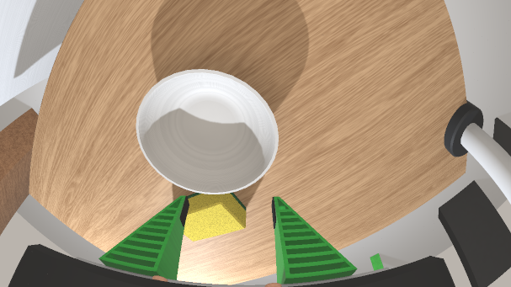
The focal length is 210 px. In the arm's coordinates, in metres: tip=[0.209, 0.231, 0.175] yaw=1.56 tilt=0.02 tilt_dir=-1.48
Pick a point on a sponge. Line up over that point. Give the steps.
Sponge: pixel (214, 215)
Spot straight below the gripper: (240, 103)
Offset right in the image ≈ -0.037 m
Offset up in the image ≈ -0.139 m
Image right, in the arm's axes = (cos(yaw), sin(yaw)) = (cos(1.56), sin(1.56)) = (0.011, 1.000)
Image up, in the arm's axes = (-sin(yaw), cos(yaw)) = (-1.000, 0.011)
Move = offset right * image right + offset up * image up = -0.037 * (0.011, 1.000) + (-0.139) * (-1.000, 0.011) = (0.139, -0.039) m
Goal = tip + move = (0.209, 0.231) + (0.139, -0.039) = (0.348, 0.192) m
Length of the move = sqrt(0.139^2 + (-0.039)^2) = 0.144 m
Lined up before the move (within 0.02 m)? 0.144 >= 0.02, so no
